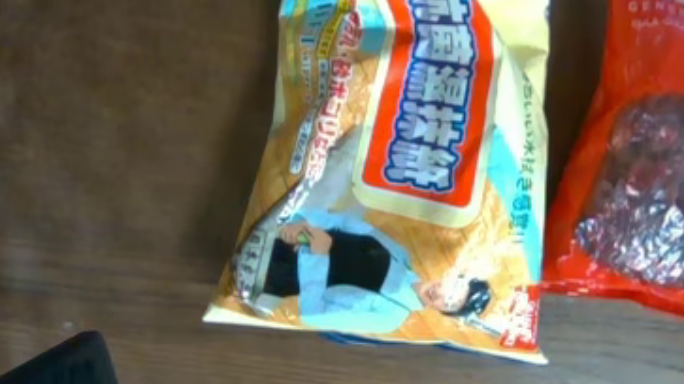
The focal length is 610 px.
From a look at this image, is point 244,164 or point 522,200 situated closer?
point 522,200

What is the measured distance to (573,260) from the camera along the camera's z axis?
9.39 inches

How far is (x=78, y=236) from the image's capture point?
10.72 inches

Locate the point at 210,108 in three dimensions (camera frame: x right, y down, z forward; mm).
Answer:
(-54, -36, 263)

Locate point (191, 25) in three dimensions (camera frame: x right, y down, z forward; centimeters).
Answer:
(-6.2, -7.0, 25.9)

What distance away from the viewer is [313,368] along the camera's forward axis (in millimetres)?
278

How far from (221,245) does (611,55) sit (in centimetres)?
18.0

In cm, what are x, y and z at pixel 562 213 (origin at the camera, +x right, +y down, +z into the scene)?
(9.0, 0.9, 24.1)

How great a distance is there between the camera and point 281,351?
0.909ft

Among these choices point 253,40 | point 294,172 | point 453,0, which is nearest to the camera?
point 453,0

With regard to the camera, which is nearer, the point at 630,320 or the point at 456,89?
the point at 456,89

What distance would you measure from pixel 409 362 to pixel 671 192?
13.3 centimetres

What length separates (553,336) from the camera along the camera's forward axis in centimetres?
27.3

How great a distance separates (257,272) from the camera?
0.783 ft

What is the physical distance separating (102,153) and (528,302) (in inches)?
7.21

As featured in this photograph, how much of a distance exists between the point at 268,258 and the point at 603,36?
0.560ft

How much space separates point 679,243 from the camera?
0.762 feet

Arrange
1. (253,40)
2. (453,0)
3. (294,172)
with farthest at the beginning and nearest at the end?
1. (253,40)
2. (294,172)
3. (453,0)

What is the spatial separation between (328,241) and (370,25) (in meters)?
0.08

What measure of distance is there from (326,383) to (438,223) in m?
0.10

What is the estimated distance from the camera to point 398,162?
0.739 ft

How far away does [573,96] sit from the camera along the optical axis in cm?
25.8
